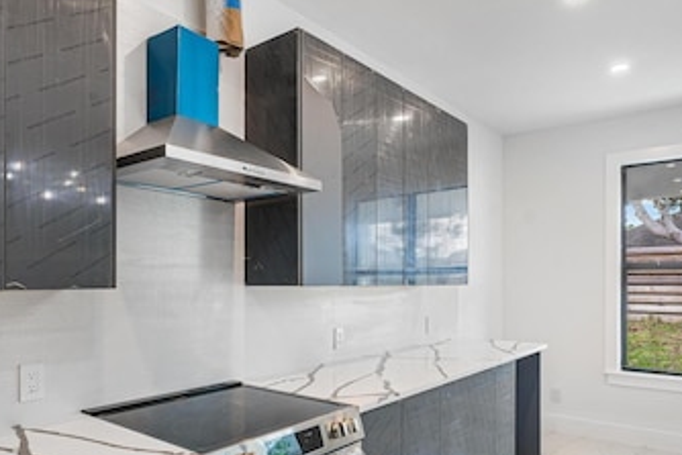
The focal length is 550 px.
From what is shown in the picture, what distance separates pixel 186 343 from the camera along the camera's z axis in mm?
2112

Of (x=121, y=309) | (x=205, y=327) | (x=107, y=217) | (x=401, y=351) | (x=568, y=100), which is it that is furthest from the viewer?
(x=568, y=100)

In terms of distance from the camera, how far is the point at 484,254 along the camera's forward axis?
500cm

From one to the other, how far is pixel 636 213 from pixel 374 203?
3.07 meters

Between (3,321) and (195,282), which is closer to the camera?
(3,321)

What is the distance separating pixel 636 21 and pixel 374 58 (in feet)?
4.39

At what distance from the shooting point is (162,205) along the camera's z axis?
204cm

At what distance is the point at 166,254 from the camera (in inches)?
80.5

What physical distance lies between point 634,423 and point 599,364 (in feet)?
1.65

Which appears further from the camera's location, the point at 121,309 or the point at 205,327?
the point at 205,327

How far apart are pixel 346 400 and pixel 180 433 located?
72 centimetres

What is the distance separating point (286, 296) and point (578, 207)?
3.28 m

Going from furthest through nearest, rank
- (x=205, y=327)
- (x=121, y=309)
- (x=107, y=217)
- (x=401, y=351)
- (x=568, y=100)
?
(x=568, y=100) > (x=401, y=351) > (x=205, y=327) > (x=121, y=309) > (x=107, y=217)

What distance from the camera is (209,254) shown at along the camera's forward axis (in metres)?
2.24

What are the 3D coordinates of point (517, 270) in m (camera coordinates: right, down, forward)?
(1.53, 0.41, 5.25)

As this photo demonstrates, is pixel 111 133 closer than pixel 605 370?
Yes

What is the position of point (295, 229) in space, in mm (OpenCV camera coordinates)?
(-208, 15, 2268)

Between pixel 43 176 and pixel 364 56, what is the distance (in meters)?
2.44

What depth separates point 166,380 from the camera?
79.3 inches

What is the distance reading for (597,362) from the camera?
485cm

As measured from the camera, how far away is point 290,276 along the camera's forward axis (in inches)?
89.1

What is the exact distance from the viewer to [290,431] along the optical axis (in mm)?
1658

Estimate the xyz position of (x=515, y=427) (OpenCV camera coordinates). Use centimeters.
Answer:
(118, 142, 398)
